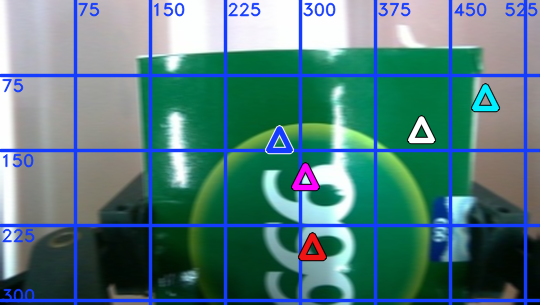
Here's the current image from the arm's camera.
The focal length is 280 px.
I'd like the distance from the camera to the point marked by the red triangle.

7 centimetres

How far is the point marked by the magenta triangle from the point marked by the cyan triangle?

21 centimetres

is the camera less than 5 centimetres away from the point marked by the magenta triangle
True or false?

False

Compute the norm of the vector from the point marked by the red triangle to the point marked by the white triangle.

4 centimetres

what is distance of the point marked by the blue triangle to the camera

7 centimetres

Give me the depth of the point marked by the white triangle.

7 centimetres

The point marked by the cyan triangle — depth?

20 centimetres

